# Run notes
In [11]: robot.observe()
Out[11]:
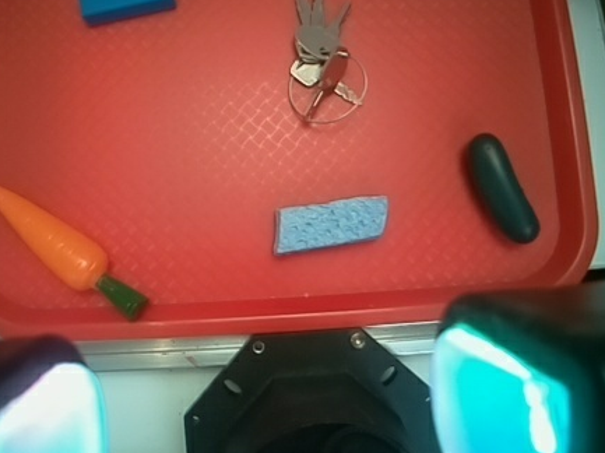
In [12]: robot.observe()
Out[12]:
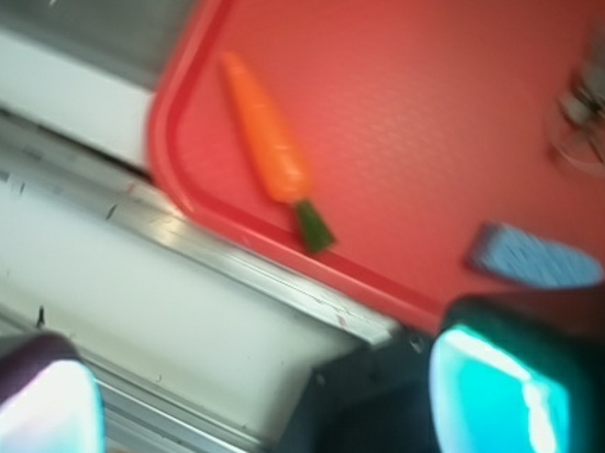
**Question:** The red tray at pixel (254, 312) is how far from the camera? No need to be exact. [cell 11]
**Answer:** about 11 inches

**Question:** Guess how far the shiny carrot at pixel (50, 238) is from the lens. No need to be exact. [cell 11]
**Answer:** about 10 inches

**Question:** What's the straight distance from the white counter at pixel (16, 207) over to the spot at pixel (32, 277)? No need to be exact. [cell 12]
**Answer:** about 2 inches

